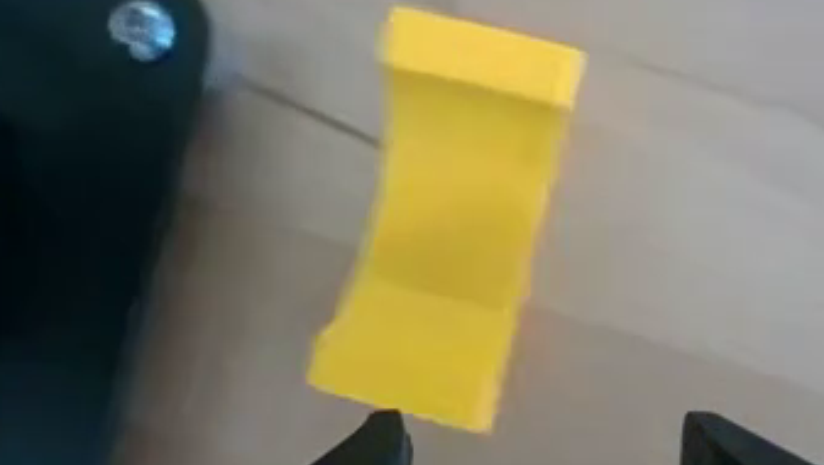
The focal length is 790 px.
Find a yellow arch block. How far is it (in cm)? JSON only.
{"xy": [412, 353], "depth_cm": 13.8}
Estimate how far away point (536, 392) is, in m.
0.151
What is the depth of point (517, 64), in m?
0.126
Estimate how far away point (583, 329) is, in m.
0.149
